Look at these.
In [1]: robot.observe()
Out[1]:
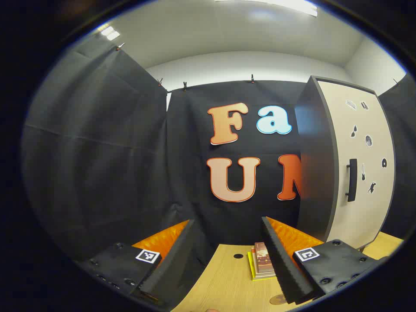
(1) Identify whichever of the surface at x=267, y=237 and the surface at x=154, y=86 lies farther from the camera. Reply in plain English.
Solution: The more distant is the surface at x=154, y=86.
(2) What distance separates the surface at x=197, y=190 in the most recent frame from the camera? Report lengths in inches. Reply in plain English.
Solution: Maybe 38.4 inches.
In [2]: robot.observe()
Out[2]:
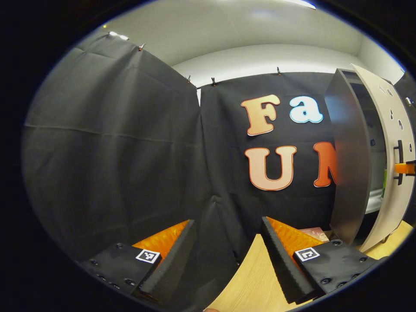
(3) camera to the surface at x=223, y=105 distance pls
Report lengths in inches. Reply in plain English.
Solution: 41.8 inches from the camera.
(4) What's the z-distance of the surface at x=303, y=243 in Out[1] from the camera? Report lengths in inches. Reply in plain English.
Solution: I'd estimate 2.7 inches.
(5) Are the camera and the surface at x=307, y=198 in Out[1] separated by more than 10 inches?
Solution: yes
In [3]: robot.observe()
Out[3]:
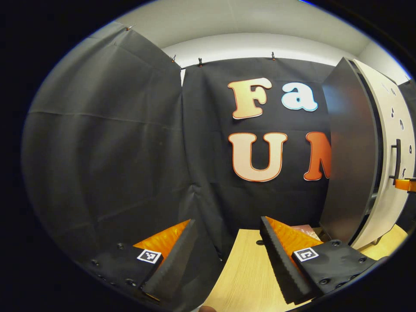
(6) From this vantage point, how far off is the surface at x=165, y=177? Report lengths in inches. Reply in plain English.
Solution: The surface at x=165, y=177 sits about 27.7 inches away.
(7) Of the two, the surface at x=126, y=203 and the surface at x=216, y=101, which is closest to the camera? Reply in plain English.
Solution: Going with the surface at x=126, y=203.
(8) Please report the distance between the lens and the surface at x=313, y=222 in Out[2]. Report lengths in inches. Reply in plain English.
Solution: 25.2 inches.
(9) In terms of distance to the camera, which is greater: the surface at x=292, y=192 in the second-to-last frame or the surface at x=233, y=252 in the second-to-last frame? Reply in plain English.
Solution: It would be the surface at x=233, y=252 in the second-to-last frame.
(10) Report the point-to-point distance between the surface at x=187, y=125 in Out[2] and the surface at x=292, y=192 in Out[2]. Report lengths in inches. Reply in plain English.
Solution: I get 34.1 inches.
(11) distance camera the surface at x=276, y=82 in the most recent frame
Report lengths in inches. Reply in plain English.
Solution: About 28.4 inches.
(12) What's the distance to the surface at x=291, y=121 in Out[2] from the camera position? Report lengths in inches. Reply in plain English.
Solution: It's 31.6 inches away.
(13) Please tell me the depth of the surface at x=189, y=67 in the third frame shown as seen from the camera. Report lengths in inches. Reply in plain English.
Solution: Roughly 35.5 inches.
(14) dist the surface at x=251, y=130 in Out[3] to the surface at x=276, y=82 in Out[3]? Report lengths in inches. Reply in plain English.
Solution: Approximately 17.3 inches.
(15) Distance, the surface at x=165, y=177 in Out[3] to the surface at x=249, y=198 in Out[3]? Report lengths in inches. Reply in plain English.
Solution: My estimate is 21.3 inches.
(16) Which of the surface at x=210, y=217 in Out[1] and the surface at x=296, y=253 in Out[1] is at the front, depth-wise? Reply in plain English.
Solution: Pretty sure it's the surface at x=296, y=253 in Out[1].
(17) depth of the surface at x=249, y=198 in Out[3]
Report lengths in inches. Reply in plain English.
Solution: 32.8 inches.
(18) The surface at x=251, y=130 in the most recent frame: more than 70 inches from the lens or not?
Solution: no
